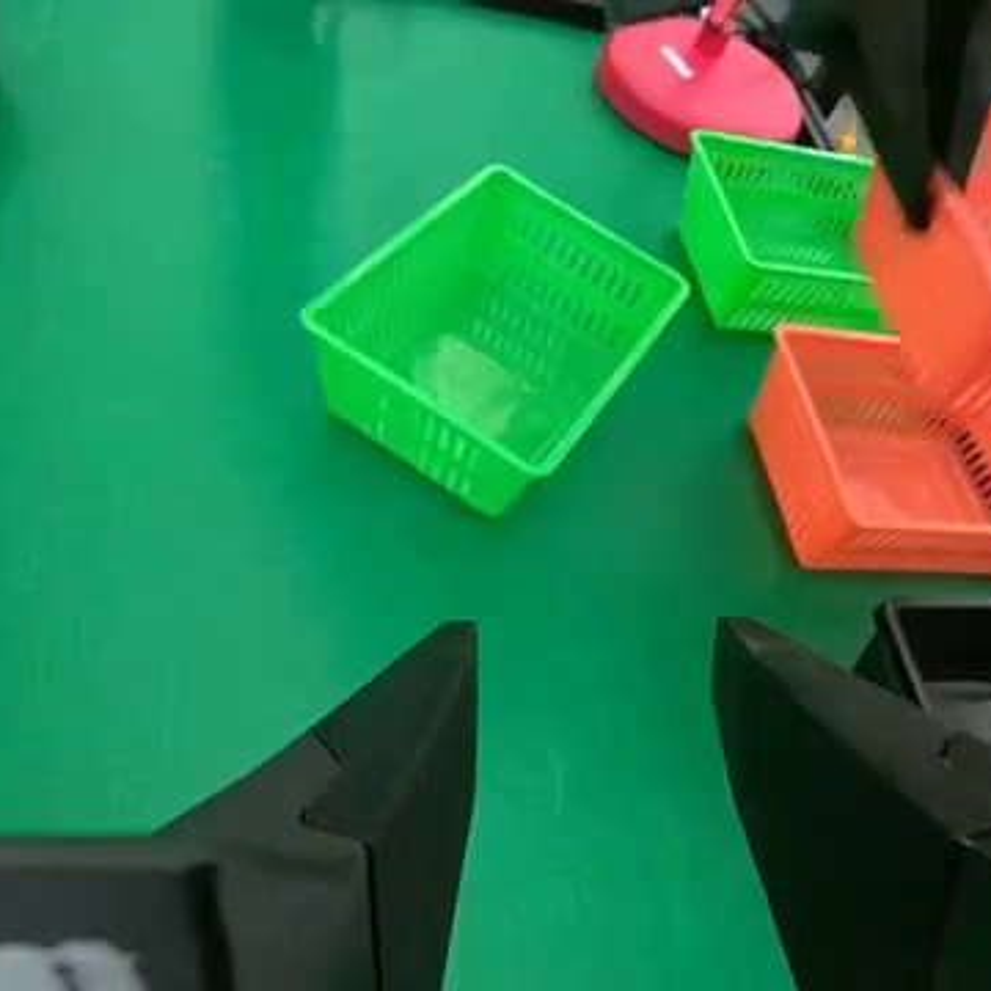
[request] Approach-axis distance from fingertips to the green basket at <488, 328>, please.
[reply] Around 34.0 cm forward.
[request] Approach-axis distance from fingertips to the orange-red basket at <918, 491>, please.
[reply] Around 32.7 cm forward.
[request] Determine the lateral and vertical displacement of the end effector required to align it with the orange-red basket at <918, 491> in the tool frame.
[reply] Shift 19.7 cm right and 9.8 cm down.
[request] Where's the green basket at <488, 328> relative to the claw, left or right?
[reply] For the green basket at <488, 328>, it's left.
